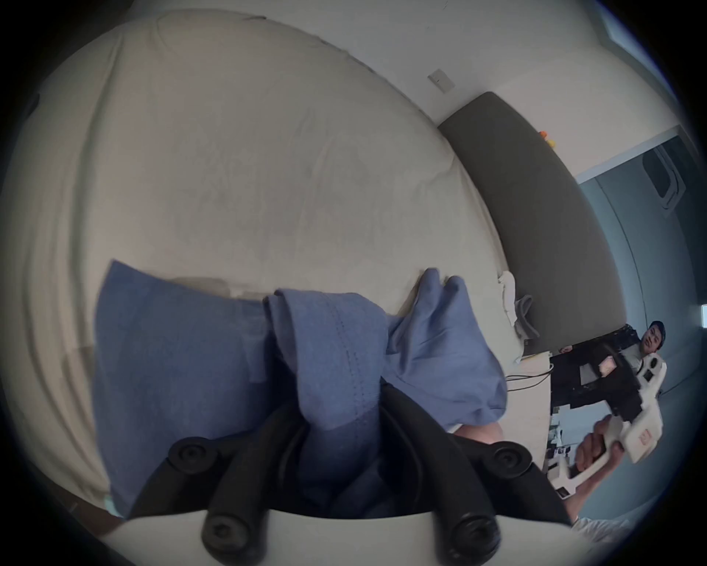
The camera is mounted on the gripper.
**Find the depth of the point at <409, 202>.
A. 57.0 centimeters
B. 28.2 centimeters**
B

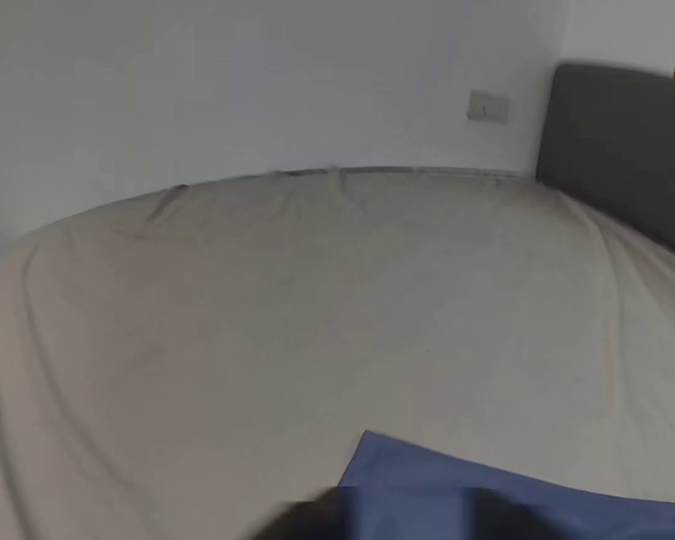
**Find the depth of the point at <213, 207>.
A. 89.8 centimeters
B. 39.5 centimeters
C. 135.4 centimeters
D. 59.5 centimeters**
A

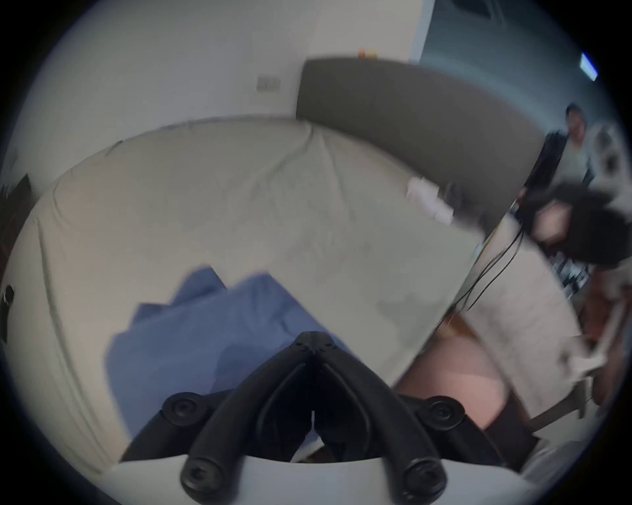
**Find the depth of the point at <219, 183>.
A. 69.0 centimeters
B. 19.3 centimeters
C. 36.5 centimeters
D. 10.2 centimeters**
C

